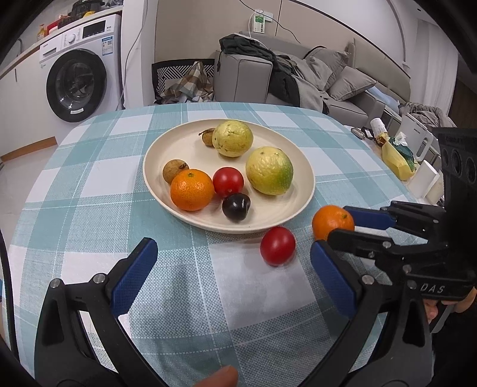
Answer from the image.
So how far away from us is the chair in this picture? 49.1 in
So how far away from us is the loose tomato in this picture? 5.2 in
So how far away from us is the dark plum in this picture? 6.2 in
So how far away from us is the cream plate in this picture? 8.9 in
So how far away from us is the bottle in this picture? 22.2 in
